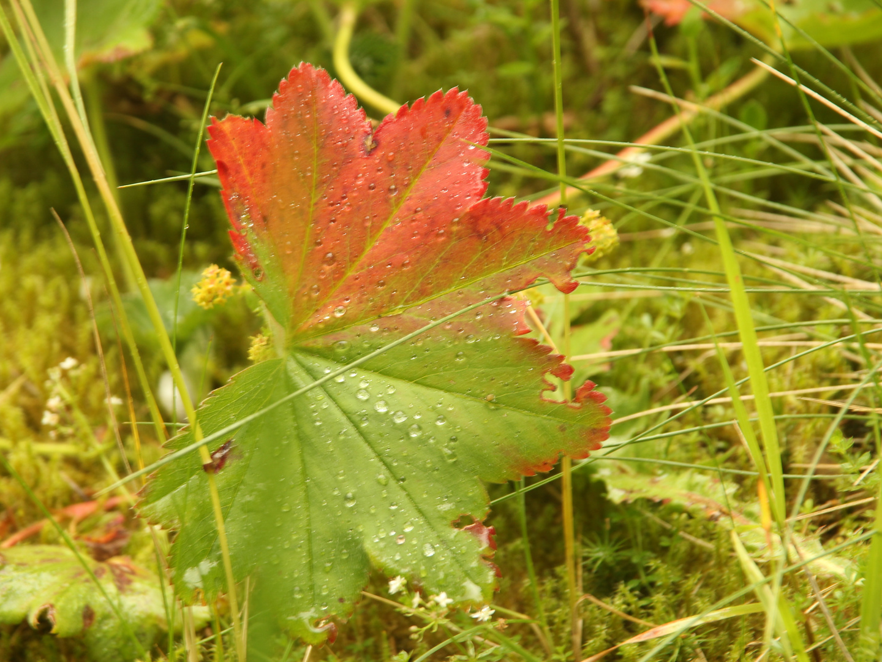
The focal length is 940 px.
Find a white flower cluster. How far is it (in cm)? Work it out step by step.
Pixel: (437, 599)
Endpoints: (389, 585), (492, 616)
Span in pixels = sqrt((492 - 389)^2 + (616 - 585)^2) = 108 px
True span ≈ 1.4 cm
Distance = focal length * true span / span in pixels = 940 * 1.4 / 108 = 12.2 cm
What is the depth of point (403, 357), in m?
0.123
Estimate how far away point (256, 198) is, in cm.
12.2
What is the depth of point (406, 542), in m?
0.119
